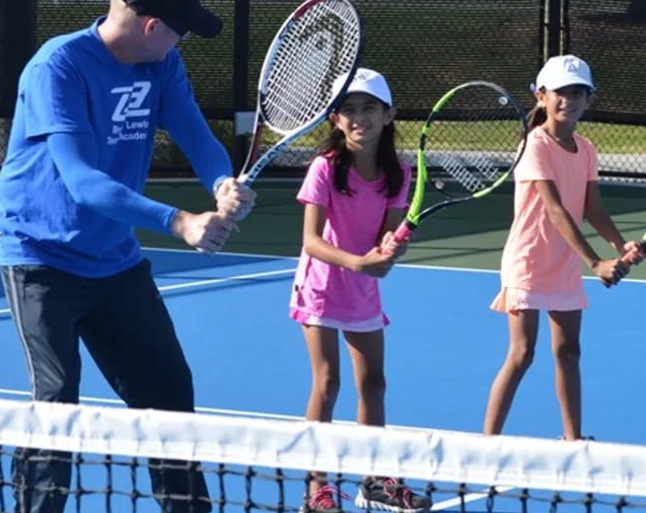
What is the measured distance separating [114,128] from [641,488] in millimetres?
2440

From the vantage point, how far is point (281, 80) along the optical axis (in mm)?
7971

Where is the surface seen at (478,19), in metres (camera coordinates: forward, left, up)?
(21.47, -1.23, 1.87)

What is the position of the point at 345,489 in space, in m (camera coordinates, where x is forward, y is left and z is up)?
(9.22, -0.08, -0.79)

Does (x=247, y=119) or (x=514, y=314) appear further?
(x=247, y=119)

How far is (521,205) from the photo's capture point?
9299 millimetres

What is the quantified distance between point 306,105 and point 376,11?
1351 centimetres

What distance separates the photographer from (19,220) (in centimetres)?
735

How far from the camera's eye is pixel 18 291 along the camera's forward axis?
7435mm

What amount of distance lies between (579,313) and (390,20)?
12.2 meters

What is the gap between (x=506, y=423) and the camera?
10.6 metres

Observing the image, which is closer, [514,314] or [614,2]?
[514,314]

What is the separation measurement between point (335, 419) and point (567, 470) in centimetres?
524

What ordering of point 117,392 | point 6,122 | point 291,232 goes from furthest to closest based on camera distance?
point 6,122
point 291,232
point 117,392

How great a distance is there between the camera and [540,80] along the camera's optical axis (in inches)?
365

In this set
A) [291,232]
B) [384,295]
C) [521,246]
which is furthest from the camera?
[291,232]

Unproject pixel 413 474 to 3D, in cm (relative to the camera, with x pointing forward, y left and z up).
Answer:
(552, -18, -44)

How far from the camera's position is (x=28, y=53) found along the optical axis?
21.1 meters

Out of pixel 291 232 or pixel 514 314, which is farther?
pixel 291 232

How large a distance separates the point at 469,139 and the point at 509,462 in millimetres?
15881

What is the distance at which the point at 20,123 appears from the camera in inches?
285

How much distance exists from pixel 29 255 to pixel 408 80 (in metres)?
14.3

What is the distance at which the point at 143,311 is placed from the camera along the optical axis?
7614 millimetres
